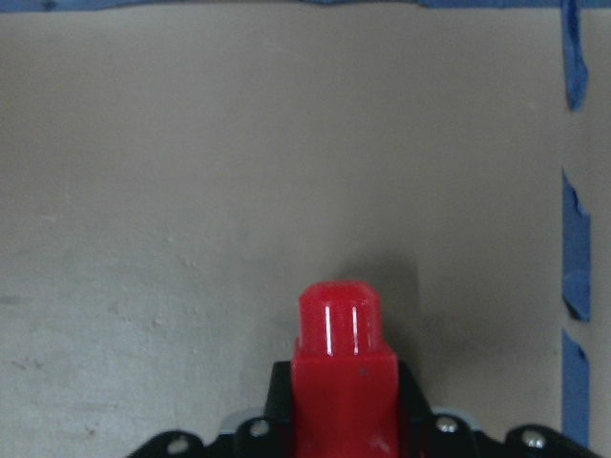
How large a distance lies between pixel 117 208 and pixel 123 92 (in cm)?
4.6

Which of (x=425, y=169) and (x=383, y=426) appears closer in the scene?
(x=383, y=426)

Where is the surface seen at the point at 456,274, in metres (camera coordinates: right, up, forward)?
(0.056, -0.017, 0.165)

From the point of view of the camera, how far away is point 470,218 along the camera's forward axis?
16.6 centimetres

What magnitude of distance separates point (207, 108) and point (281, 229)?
0.06m

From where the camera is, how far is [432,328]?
0.541ft

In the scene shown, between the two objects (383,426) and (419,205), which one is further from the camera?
(419,205)

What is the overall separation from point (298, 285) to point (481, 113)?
0.311 feet

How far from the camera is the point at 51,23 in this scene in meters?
0.18

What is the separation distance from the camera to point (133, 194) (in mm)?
173

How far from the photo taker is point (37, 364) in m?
0.17

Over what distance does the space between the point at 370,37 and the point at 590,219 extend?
0.350 feet

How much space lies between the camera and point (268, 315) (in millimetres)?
169

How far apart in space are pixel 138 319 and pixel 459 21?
0.549ft

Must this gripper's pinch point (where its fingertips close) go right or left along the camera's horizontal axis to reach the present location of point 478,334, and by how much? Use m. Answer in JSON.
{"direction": "right", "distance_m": 0.052}

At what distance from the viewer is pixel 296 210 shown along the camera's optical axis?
16.9 centimetres

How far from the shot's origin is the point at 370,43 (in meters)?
0.17

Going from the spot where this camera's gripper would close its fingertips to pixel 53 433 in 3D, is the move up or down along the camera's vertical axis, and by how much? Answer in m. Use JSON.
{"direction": "down", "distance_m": 0.022}

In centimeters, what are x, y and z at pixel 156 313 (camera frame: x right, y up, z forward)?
(-5.8, -3.3, 17.1)

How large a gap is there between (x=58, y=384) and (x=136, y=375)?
0.103 feet

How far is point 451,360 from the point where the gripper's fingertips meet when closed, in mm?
43

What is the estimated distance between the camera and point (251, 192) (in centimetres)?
17.0

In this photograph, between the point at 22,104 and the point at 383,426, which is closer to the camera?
the point at 383,426

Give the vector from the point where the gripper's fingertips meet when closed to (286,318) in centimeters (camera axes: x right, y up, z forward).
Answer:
(-2.0, 2.4, 0.8)

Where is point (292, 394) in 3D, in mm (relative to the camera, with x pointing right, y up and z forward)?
(-4, -48, 128)
